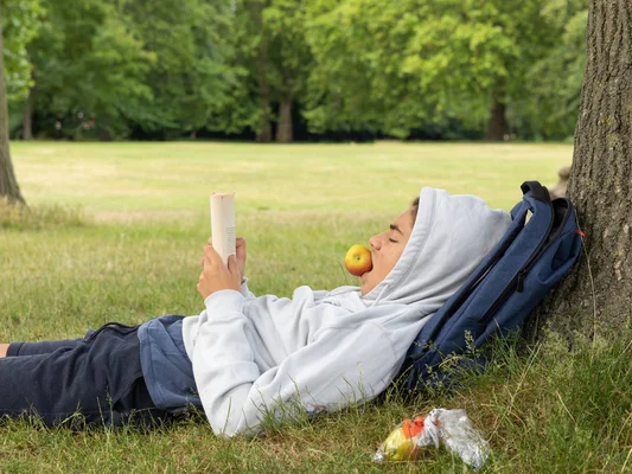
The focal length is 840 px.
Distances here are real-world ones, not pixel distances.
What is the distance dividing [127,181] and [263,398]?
59.3 ft

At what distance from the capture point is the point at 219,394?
2.80 m

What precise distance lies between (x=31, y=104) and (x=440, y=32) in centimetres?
2032

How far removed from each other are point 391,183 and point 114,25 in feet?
79.6

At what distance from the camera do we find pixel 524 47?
40656 mm

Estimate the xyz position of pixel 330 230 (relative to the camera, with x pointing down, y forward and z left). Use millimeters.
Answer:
(-79, 10166, -172)

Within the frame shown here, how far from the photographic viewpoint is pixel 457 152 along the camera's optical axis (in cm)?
3177

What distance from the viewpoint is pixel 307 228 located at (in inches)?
411

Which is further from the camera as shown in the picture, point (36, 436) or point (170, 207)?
point (170, 207)

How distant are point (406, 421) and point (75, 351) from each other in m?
1.28

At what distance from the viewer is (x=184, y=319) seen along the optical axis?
3.19 meters

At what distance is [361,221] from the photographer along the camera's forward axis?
11.6m

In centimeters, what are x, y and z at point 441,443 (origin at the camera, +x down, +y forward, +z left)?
(66, 268, -40)

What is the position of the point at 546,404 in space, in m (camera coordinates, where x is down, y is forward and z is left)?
(0.53, 2.68, -0.73)

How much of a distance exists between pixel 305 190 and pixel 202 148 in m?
16.3

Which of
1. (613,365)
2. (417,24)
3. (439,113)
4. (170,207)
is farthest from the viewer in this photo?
(439,113)

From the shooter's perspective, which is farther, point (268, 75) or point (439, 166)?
point (268, 75)

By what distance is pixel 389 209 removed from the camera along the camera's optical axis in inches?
569

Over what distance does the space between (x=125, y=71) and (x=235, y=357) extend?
42.3 metres

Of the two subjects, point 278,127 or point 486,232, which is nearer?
point 486,232

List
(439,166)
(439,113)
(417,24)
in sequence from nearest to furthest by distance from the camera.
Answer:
(439,166) < (417,24) < (439,113)

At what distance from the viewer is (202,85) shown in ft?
146

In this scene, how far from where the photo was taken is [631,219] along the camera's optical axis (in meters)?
2.99
